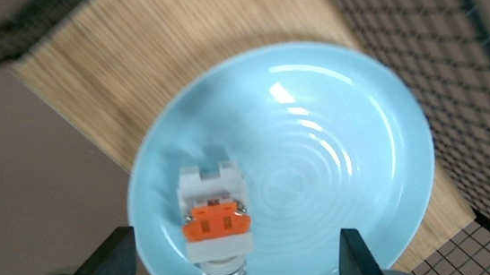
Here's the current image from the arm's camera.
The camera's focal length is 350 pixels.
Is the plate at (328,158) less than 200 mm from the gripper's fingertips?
Yes.
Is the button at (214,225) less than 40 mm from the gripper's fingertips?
Yes.
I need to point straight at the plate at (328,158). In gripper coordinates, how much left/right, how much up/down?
53 mm right, 32 mm up.
